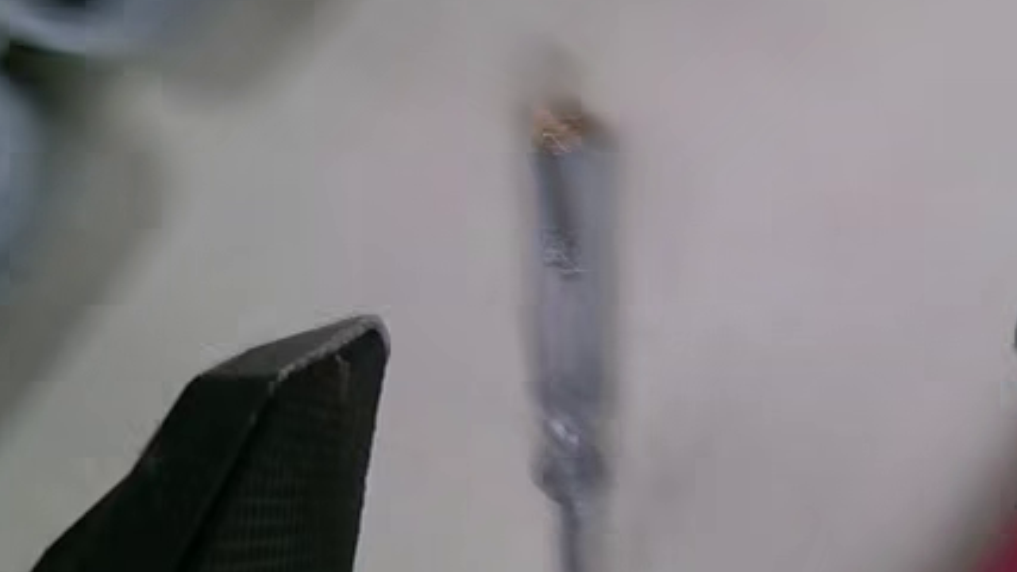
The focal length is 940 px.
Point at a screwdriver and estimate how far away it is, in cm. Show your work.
Pixel: (568, 153)
Edge pixels: (537, 458), (601, 458)
Size in pixels = 601 - 537 = 64 px
Real size ~ 1.2 cm
Depth = focal length * real size / size in pixels = 940 * 1.2 / 64 = 17.6 cm
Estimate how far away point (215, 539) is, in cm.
6.1
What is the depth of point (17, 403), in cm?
16.5
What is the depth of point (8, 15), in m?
0.15
